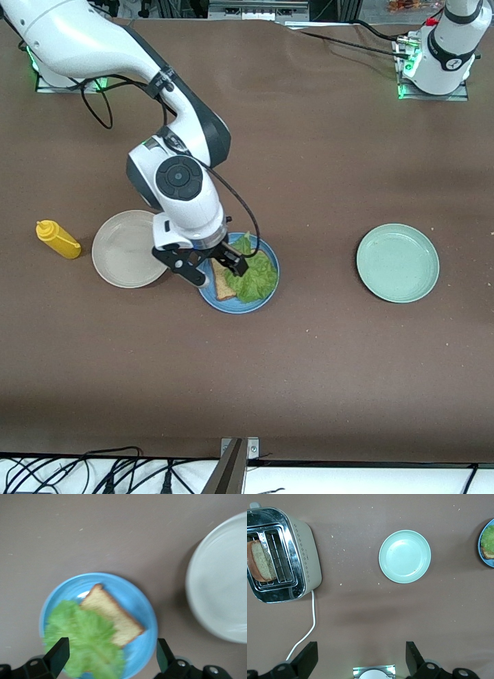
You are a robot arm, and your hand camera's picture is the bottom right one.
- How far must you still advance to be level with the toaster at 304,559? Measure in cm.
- 27.8 centimetres.
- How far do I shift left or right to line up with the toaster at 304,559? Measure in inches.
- 7.2 inches to the left.
